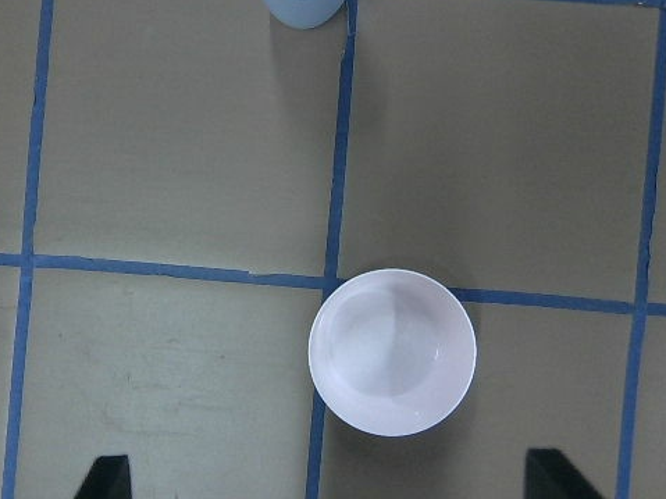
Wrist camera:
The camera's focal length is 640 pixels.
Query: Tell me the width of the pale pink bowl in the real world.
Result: Something like 11.9 centimetres.
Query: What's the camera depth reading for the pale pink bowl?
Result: Around 49.7 centimetres.
